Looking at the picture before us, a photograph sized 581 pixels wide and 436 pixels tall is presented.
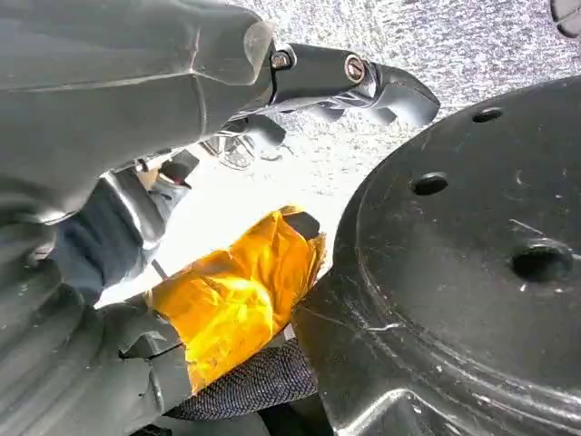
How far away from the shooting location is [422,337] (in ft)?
0.222

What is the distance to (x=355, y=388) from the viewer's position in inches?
2.85

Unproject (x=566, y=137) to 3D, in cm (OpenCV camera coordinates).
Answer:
(6.4, -1.9, 8.4)

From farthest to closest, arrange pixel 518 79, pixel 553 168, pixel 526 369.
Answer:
1. pixel 518 79
2. pixel 553 168
3. pixel 526 369

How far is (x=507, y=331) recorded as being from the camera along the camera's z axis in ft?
0.191

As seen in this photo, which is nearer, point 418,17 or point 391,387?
point 391,387

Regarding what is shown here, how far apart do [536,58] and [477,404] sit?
0.683 meters

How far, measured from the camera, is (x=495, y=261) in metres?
0.067

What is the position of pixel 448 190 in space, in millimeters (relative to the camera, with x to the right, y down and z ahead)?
(38, -7, 89)

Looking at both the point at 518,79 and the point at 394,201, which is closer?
the point at 394,201

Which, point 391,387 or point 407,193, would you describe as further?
point 407,193

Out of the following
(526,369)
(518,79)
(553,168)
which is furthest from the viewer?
(518,79)

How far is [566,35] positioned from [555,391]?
0.666 metres

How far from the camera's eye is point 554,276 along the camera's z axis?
61 millimetres

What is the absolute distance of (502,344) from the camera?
58 mm

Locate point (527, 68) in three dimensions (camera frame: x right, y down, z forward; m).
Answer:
(0.383, -0.242, 0.586)

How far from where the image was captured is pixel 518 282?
0.062 metres

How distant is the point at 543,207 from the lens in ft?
0.233

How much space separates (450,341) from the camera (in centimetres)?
6.3

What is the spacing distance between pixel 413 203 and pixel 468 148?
0.079 feet

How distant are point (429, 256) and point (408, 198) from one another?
0.022 metres

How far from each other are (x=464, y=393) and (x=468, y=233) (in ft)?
0.101

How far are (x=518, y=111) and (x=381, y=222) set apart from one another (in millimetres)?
52
